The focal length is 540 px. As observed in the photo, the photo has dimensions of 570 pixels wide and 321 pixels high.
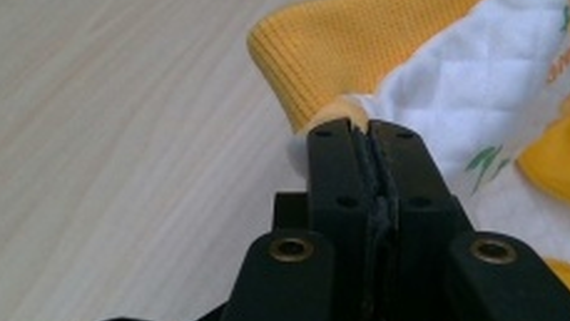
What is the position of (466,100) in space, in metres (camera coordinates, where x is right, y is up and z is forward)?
(0.039, 0.013, 0.112)

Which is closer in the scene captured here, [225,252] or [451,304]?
[451,304]

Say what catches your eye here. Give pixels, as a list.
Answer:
- ribbed yellow band [384,28]

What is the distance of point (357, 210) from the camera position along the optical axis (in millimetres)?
79

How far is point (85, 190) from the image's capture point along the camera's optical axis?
247 millimetres

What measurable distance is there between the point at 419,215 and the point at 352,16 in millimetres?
53

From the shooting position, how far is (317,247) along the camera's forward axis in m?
0.073

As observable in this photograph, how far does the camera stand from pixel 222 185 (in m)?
0.243

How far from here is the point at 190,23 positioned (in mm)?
295

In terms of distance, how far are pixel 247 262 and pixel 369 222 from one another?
2.1 cm

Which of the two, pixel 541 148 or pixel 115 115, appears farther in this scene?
pixel 115 115

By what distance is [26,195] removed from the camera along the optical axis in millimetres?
249

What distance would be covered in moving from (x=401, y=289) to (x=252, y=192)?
0.530ft

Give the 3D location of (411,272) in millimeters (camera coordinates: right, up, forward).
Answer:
(19, -17, 80)

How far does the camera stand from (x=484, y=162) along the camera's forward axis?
0.395 ft

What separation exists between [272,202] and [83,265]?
0.082 m

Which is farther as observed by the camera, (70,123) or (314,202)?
(70,123)

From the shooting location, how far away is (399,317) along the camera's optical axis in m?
0.082
